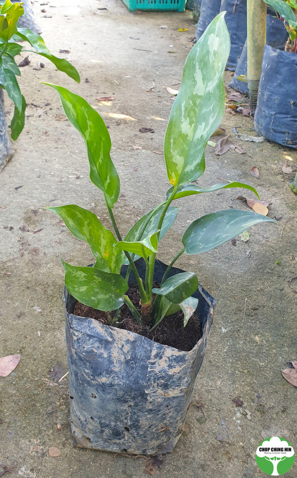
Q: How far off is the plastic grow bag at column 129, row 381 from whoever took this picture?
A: 81.9 cm
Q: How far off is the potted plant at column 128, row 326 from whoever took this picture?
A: 87.4 cm
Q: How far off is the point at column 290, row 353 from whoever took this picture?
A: 109.4 cm
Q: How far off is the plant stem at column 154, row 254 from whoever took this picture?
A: 81.1 cm
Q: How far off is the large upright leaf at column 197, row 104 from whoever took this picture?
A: 76.5 cm
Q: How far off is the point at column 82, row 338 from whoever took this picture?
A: 81.7 cm
